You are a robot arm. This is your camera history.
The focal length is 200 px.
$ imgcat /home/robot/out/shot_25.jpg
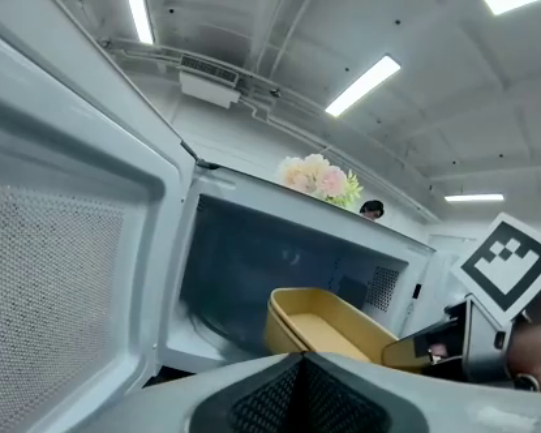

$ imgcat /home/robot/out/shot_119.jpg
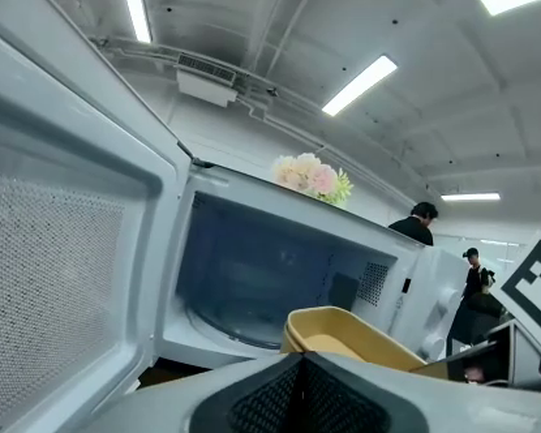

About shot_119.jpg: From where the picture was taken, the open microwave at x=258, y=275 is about 0.46 m away.
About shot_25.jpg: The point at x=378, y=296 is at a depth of 0.26 m.
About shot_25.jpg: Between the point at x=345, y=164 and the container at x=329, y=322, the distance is 4.06 m.
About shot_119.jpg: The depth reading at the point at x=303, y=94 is 3.41 m.
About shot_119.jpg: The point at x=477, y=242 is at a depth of 3.04 m.
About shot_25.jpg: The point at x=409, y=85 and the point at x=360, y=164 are 1.66 m apart.
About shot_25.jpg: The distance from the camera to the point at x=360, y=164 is 3.61 m.
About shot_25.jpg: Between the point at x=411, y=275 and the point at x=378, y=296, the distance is 0.07 m.
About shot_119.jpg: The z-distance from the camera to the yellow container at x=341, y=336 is 0.19 m.
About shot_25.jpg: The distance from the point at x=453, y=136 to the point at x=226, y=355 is 4.47 m.
